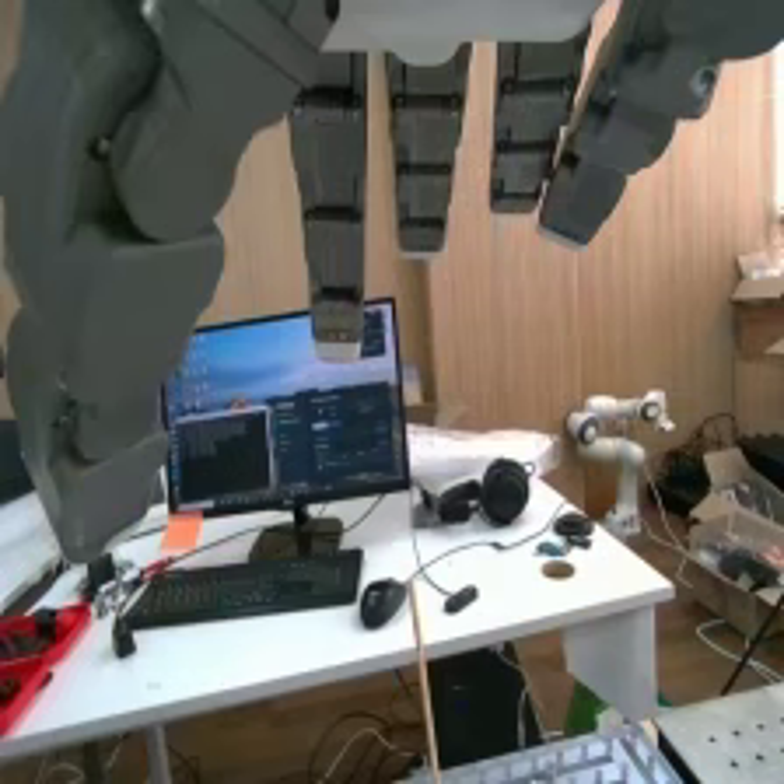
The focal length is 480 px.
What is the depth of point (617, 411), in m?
2.610
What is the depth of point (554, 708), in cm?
166.5
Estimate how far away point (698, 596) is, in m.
2.189
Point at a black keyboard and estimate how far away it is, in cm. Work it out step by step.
Location: (323, 582)
Edge pixels: (136, 603), (358, 576)
Size in pixels = sqrt((358 - 136)**2 + (603 - 576)**2) = 224 px
Physical size ~ 43.7 cm
Depth = focal length * physical size / size in pixels = 480 * 43.7 / 224 = 93.6 cm
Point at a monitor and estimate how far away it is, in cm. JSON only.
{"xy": [253, 421], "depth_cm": 107.5}
